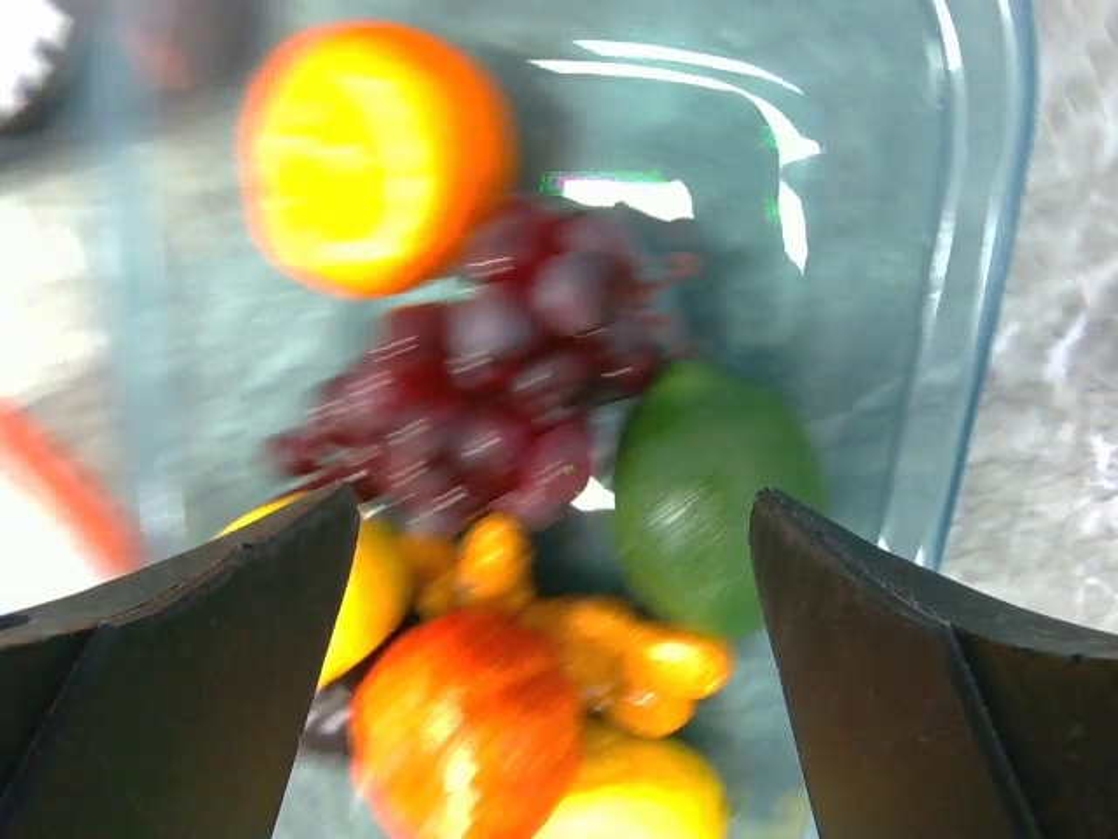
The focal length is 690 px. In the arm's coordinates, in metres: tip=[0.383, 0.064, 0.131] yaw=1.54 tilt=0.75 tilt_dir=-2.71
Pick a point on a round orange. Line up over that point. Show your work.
Round orange: pixel (378, 147)
Spot straight below the gripper: (629, 440)
Error right in the image ≈ -0.072 m
Error up in the image ≈ 0.083 m
Image right, in the arm's axes = (cos(yaw), sin(yaw)) = (cos(1.54), sin(1.54)) = (0.031, 1.000)
Image up, in the arm's axes = (-sin(yaw), cos(yaw)) = (-1.000, 0.031)
Move = error right × image right + error up × image up = -0.072 × (0.031, 1.000) + 0.083 × (-1.000, 0.031) = (-0.085, -0.069) m
Target = tip + move = (0.383, 0.064) + (-0.085, -0.069) = (0.298, -0.005) m
Distance to move = √((-0.085)² + (-0.069)²) = 0.109 m
Already lined up (within 0.02 m)? 0.109 ≥ 0.02, so no
